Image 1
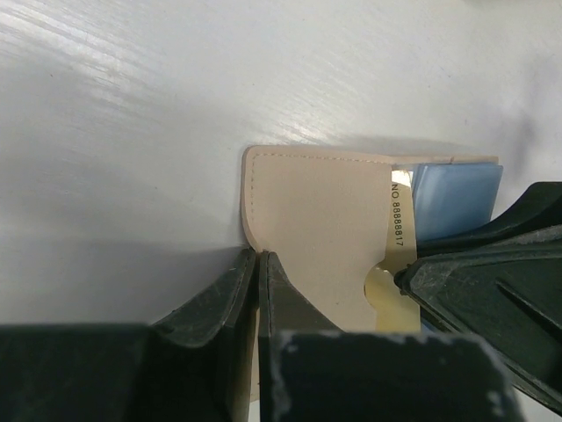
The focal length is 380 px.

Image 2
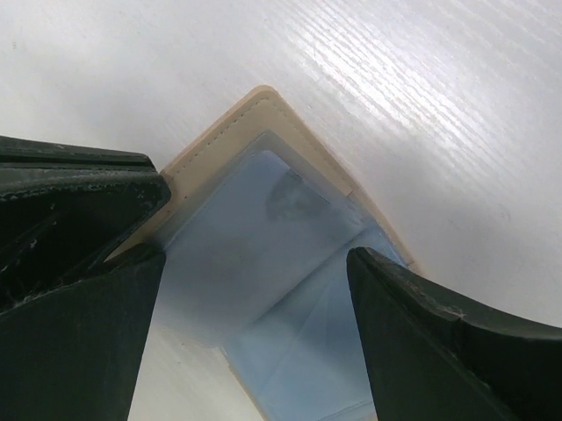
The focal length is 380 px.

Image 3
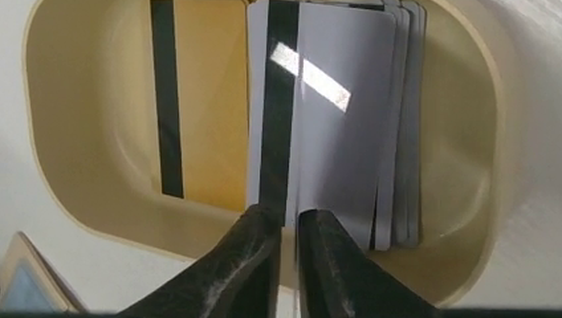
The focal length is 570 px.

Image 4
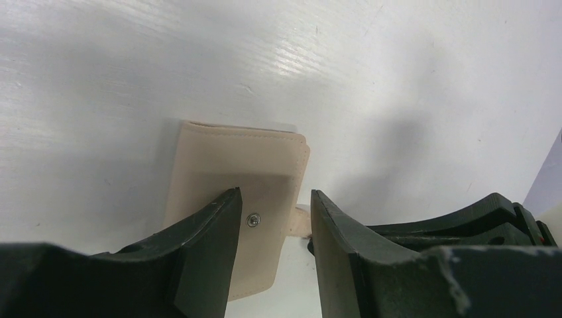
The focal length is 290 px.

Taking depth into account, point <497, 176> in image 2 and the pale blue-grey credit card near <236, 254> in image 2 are 0.105 meters apart.
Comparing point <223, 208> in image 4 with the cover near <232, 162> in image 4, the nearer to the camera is point <223, 208> in image 4.
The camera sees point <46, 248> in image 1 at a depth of 0.111 meters.
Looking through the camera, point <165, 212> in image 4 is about 0.144 meters away.
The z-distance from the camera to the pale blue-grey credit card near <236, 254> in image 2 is 0.154 meters.
